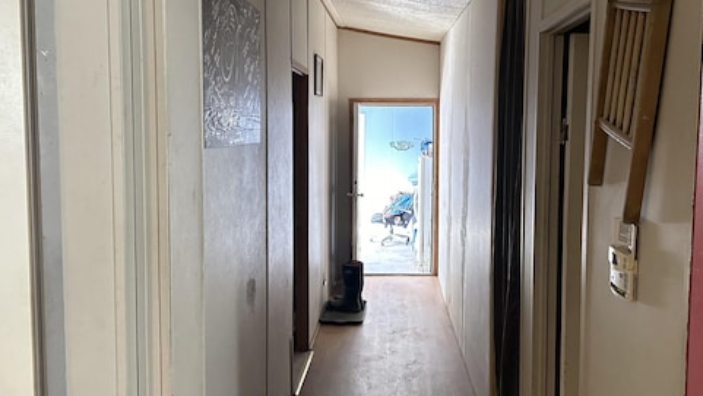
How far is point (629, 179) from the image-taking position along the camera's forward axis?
1294mm

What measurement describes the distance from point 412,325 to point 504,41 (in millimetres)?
2771

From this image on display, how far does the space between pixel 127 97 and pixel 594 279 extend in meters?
1.26

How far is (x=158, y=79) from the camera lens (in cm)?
106

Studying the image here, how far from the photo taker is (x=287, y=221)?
364cm

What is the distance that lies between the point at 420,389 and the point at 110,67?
328cm

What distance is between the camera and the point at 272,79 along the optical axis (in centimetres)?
300

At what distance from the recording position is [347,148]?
664 cm

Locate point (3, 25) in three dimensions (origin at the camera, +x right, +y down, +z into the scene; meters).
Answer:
(-0.52, -0.26, 0.95)

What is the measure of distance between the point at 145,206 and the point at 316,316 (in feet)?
13.3

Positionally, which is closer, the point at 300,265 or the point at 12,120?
the point at 12,120

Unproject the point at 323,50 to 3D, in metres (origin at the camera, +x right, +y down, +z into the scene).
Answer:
(-0.24, -1.26, 5.30)

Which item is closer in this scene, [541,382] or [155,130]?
[155,130]

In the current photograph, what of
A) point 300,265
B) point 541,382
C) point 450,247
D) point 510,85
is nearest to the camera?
point 541,382

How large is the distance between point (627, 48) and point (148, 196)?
1043 millimetres

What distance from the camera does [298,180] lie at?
441cm

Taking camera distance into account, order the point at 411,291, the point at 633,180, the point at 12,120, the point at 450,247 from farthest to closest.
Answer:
1. the point at 411,291
2. the point at 450,247
3. the point at 633,180
4. the point at 12,120

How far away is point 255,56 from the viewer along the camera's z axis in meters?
2.48

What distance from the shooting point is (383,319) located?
5.33m

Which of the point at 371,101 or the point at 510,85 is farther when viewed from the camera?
the point at 371,101

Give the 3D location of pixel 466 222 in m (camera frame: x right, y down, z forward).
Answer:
(0.79, 0.17, 4.25)

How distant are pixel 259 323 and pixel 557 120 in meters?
1.51

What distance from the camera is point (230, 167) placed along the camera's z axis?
7.12 ft
